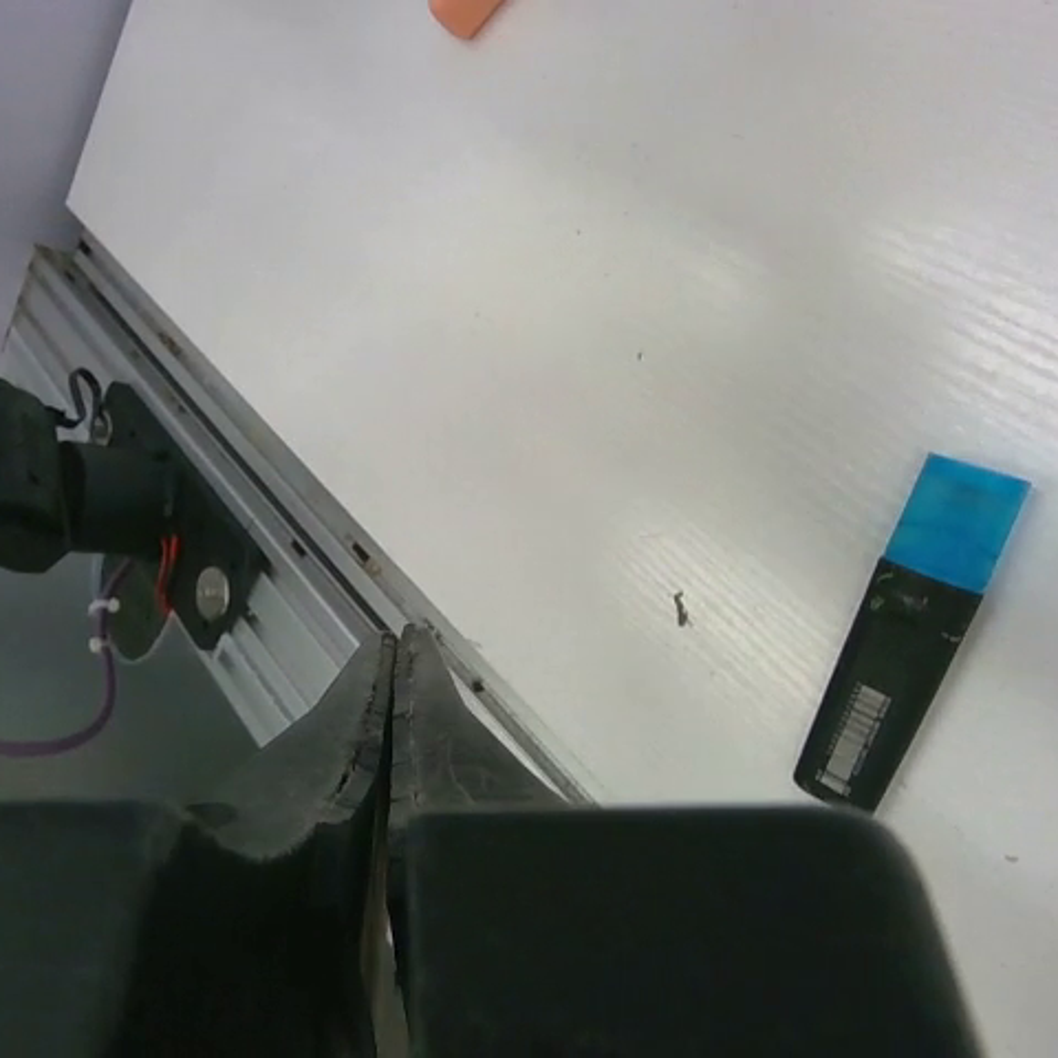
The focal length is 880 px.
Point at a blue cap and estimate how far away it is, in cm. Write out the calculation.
Position in the image: (959, 523)
Edges: (932, 578), (980, 467)
Apparent size = √((980 - 932)² + (578 - 467)²) = 121 px
True size ≈ 3.2 cm
Depth = focal length · true size / apparent size = 880 · 3.2 / 121 = 23.3 cm
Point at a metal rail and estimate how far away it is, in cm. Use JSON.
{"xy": [236, 499], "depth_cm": 46.8}
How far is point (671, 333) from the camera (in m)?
0.304
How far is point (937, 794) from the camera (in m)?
0.240
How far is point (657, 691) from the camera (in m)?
0.300
